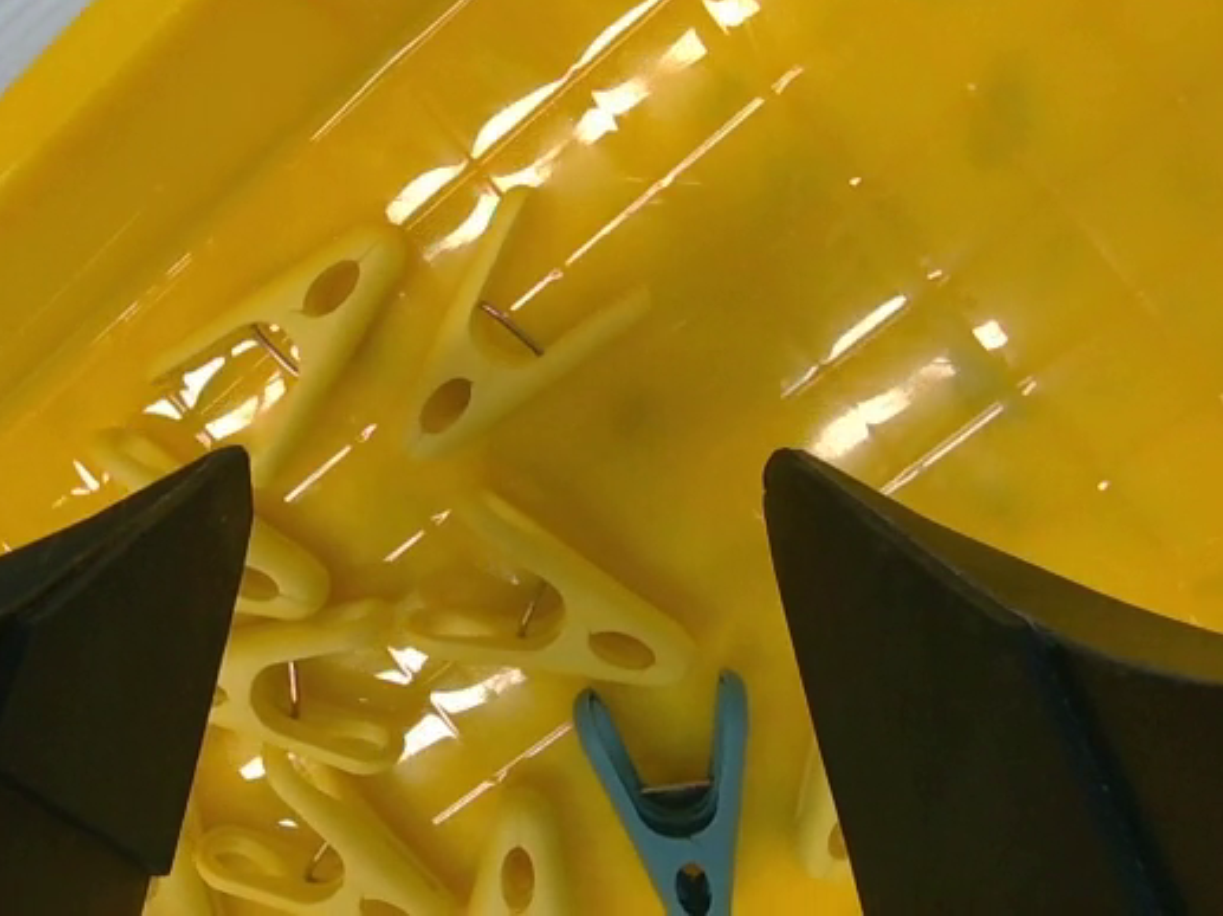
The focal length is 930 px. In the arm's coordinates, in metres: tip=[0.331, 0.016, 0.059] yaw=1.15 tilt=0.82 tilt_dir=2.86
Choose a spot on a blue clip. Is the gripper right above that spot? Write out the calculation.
Blue clip: pixel (673, 813)
Going straight down, the gripper lands at: (540, 435)
Offset right in the picture ≈ 0.029 m
Offset up in the picture ≈ -0.077 m
Picture right, in the arm's axes = (cos(yaw), sin(yaw)) = (cos(1.15), sin(1.15)) = (0.408, 0.913)
Picture up, in the arm's axes = (-sin(yaw), cos(yaw)) = (-0.913, 0.408)
Move = offset right · picture right + offset up · picture up = 0.029 · (0.408, 0.913) + (-0.077) · (-0.913, 0.408) = (0.082, -0.005) m
Target = tip + move = (0.331, 0.016) + (0.082, -0.005) = (0.413, 0.011) m
Length of the move = √(0.082² + (-0.005)²) = 0.082 m
Lined up (within 0.02 m)? 0.082 ≥ 0.02, so no
